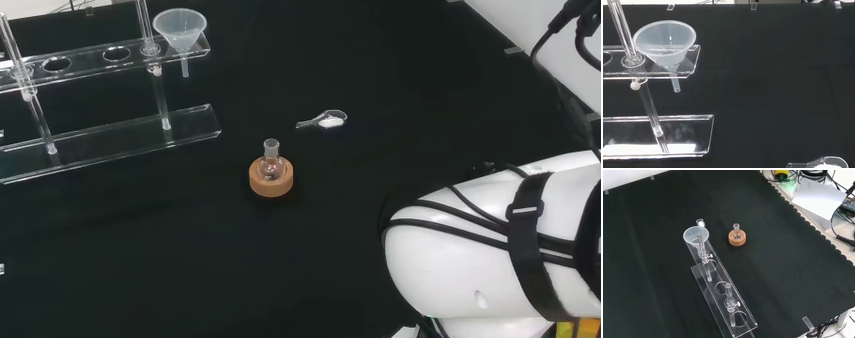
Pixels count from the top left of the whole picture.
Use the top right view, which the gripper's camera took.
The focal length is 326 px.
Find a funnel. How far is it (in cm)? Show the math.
Position in the image: (664, 45)
Opposite edges: (643, 26), (686, 52)
Size in the image = sqrt((686 - 643)**2 + (52 - 26)**2) = 50 px
Actual size ~ 7.7 cm
Distance from the camera = focal length * actual size / size in the image = 326 * 7.7 / 50 = 50.2 cm
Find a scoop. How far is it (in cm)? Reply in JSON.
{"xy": [822, 167], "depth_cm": 57.5}
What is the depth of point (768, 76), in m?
0.78
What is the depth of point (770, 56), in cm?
83.9
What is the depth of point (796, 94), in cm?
73.1
